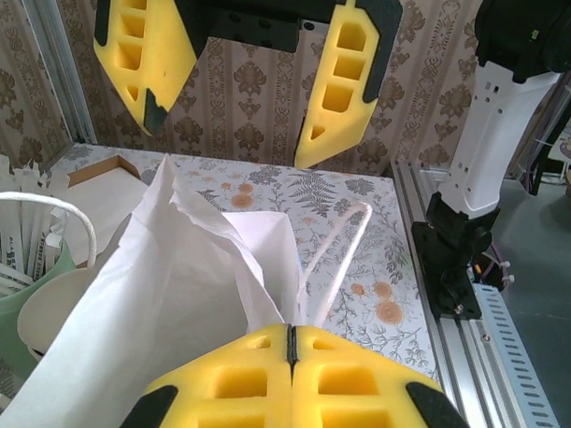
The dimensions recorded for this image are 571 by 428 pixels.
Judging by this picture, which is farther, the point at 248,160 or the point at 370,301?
the point at 248,160

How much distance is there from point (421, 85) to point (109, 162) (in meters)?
0.624

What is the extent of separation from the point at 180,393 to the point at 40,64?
0.875 m

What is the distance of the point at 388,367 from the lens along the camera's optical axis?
0.228 ft

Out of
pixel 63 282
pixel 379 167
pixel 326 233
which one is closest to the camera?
pixel 63 282

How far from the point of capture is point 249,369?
0.233 feet

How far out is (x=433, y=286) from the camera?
22.18 inches

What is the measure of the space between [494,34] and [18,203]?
0.497 m

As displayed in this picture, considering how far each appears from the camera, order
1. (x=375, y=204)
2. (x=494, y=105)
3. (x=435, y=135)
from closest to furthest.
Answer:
(x=494, y=105)
(x=375, y=204)
(x=435, y=135)

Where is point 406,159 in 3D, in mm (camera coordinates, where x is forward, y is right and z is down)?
(834, 277, -126)

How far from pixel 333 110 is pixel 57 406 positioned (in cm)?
17.6

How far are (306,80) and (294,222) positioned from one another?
29.8 centimetres

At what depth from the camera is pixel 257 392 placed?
7.2cm

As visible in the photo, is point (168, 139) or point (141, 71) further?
point (168, 139)

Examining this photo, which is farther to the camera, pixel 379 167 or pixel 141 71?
pixel 379 167

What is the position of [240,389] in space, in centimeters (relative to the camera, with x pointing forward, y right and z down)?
(7.3, -0.9, 3.5)

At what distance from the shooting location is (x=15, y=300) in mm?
331

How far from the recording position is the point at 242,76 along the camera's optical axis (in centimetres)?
74.3

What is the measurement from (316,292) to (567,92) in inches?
24.37

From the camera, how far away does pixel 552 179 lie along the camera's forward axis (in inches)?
32.30

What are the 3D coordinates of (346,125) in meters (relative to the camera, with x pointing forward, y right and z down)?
(0.142, 0.024, -0.034)

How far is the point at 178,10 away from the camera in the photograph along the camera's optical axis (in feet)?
0.501

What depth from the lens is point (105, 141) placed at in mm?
885
